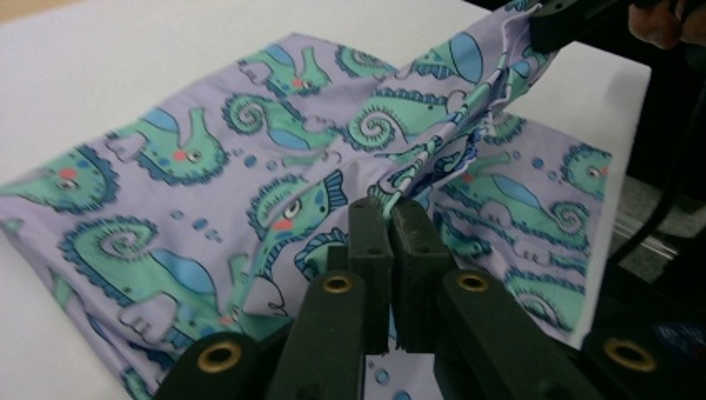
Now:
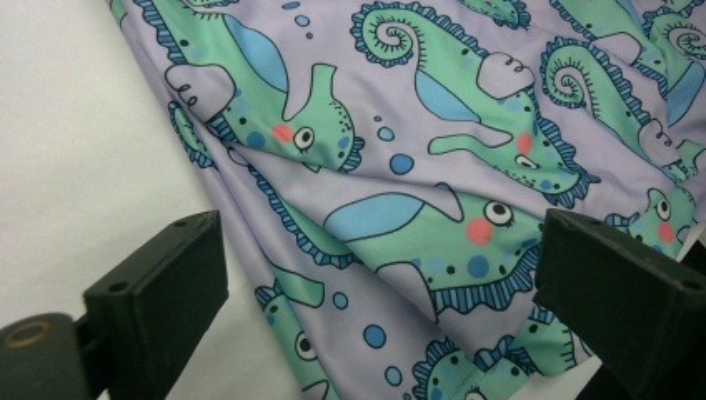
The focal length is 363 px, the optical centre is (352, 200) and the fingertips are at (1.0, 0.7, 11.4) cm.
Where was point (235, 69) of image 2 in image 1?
[171, 289]
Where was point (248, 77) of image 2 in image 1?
[182, 292]
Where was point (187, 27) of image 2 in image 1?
[125, 275]
